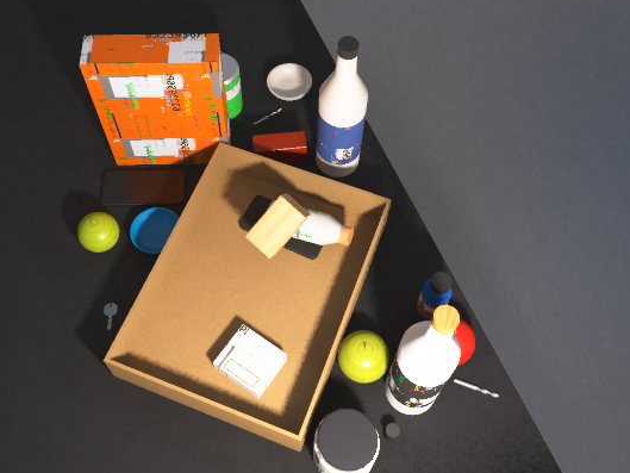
How far into the scene is the bottle located at column 434, row 296, counting from the camera? Tell me briefly.
Roughly 1.098 m from the viewpoint.
Between the bottle located at column 434, row 296 and the jar located at column 345, row 446, what's the distance? Tell me briefly.
0.253 m
What depth would a depth sensor at the camera report for the spot at column 336, row 310? Tell me briefly.
Close to 1.179 m.
Calculate the distance from the spot at column 297, row 275 to the spot at column 336, row 310. Tell me briefly.
Somewhere around 0.085 m.
Less than 2 m between the lens and the jar located at column 345, row 446? (Y/N)
Y
How far does the spot at column 356, row 221 sit from the spot at column 197, row 137? Tell me briefly.
Best guess: 0.301 m.
